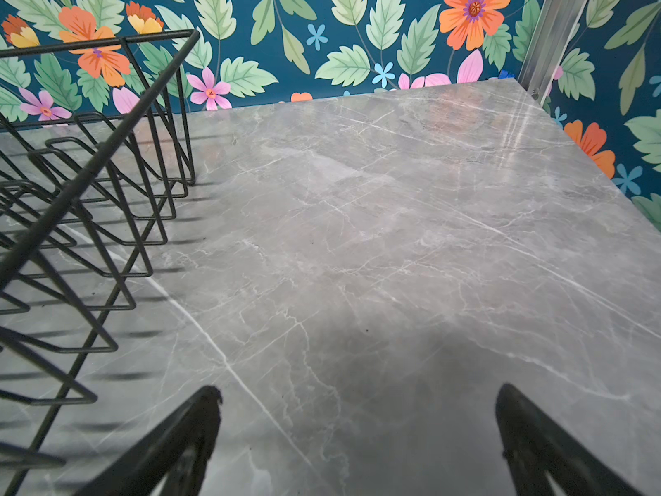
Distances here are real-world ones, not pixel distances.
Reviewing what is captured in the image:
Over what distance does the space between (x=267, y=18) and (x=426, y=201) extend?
1.010 ft

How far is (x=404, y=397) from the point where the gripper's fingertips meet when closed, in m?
0.077

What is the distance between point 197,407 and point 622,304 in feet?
0.799

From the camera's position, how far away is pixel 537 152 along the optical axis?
0.863ft

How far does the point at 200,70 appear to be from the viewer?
0.399 metres

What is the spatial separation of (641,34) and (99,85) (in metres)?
0.659

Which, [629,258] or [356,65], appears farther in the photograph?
[356,65]

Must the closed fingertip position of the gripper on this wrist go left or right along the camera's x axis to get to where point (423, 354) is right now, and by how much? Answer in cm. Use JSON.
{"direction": "right", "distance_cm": 5.0}

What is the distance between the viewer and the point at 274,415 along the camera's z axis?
0.535 ft

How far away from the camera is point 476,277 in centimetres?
19.3

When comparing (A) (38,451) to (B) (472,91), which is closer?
(A) (38,451)

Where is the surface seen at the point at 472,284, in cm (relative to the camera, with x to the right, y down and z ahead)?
(10.2, 2.4, 19.0)

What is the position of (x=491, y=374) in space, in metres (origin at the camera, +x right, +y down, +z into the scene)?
(0.095, 0.069, 0.156)

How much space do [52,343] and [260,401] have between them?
0.494ft

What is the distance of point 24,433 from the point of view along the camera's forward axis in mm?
176

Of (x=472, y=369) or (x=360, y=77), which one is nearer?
(x=472, y=369)

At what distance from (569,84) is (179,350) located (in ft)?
1.675

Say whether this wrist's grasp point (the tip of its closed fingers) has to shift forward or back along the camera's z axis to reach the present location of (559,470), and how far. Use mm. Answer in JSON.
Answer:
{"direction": "back", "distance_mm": 34}

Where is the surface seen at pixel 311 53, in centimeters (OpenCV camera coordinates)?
(-2.4, -25.2, 37.9)

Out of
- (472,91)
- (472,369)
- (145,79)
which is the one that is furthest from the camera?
(472,91)

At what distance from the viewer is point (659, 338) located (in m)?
0.151

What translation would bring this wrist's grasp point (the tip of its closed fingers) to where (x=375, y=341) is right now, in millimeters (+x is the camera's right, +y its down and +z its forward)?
(22, 8, 82)

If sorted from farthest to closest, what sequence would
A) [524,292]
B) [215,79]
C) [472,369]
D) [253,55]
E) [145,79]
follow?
[215,79], [253,55], [145,79], [524,292], [472,369]

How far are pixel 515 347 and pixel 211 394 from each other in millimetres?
166

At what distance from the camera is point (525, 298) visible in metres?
0.178

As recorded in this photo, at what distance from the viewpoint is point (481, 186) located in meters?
0.245

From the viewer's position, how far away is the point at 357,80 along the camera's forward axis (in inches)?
15.78
